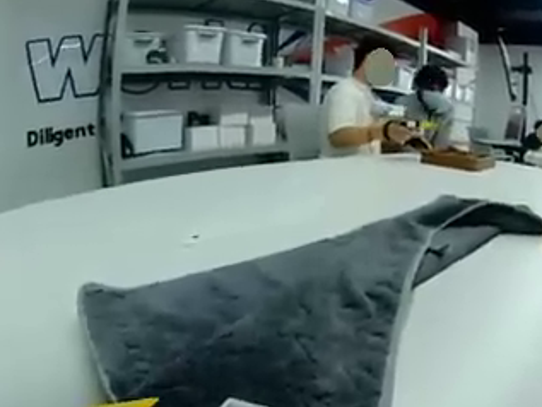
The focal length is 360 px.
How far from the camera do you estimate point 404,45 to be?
337.0 centimetres

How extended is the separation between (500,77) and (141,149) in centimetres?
559.0

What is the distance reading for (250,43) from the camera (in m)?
2.325

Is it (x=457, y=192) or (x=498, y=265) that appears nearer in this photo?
(x=498, y=265)

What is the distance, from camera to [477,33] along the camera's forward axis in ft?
15.898

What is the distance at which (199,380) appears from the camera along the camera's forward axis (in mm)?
218

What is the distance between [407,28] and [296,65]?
2147 mm

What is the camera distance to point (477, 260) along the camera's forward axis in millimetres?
416

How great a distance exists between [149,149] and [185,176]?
139.6 cm

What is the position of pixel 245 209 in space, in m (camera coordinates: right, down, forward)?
(-0.049, 0.011, 0.692)

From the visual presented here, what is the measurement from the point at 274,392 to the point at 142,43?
230.3 centimetres

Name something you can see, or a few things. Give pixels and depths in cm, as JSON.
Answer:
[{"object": "white table", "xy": [522, 349], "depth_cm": 22.8}, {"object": "grey towel", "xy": [291, 332], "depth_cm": 26.9}]

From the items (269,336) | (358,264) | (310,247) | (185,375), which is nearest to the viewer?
(185,375)

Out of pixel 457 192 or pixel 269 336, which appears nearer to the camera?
pixel 269 336

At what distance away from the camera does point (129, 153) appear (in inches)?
90.65

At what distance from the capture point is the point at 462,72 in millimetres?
4411

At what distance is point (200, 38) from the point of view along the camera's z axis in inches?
81.79

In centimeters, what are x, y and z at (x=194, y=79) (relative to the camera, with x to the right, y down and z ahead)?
(-65.5, -99.4, 277.9)
